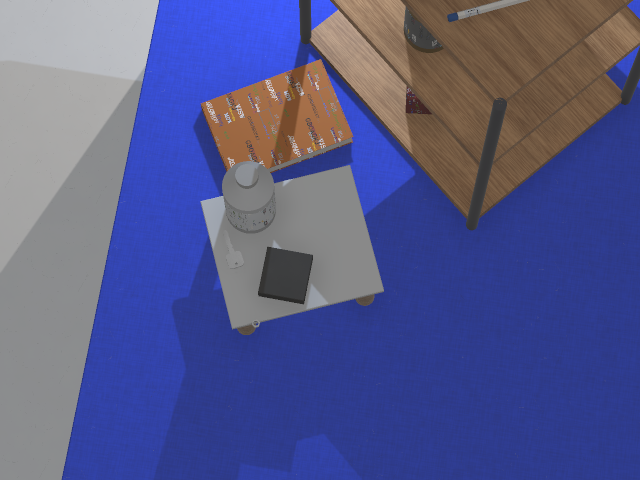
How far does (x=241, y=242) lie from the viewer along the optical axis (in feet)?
9.385

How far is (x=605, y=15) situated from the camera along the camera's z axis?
2.490 meters

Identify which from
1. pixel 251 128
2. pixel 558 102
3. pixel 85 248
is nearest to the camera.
pixel 558 102

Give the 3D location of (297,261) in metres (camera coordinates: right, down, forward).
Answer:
(-0.031, 0.029, 2.831)

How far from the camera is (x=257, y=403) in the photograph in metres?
2.884

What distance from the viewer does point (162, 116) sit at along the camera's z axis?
9.836ft

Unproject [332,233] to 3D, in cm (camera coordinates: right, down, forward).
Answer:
(1.7, -0.9, 286.4)

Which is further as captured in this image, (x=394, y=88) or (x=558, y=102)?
(x=394, y=88)

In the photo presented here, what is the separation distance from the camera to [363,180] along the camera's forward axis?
2971 millimetres

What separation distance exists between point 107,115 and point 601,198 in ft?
4.314

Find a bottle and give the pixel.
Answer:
[249, 197]

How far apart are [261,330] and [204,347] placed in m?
0.083

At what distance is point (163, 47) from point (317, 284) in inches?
17.56

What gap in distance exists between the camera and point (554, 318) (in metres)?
2.915

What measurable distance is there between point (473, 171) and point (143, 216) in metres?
0.472

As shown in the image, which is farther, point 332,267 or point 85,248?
point 85,248

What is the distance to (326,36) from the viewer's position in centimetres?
301.3

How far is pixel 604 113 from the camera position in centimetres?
297.9
